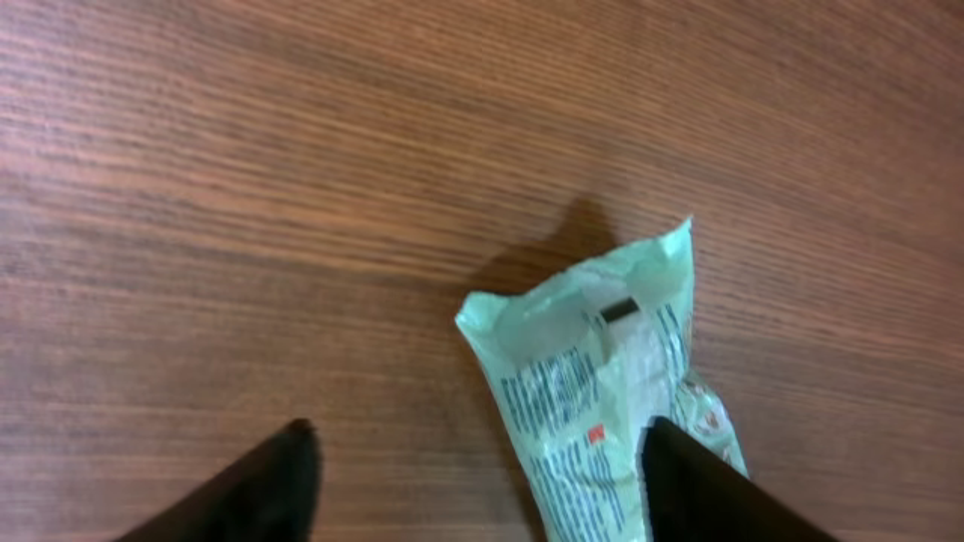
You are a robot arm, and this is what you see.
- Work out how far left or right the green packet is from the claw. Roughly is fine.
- Right 25 mm.
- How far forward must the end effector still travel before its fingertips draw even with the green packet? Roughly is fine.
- 31 mm.
